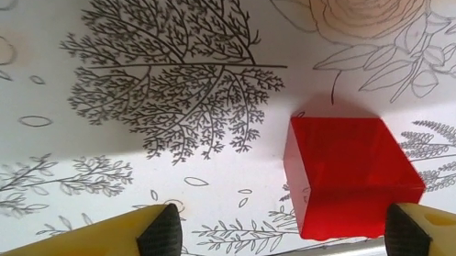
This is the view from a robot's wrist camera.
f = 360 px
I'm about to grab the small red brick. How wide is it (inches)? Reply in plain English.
Around 1.4 inches, I'd say.
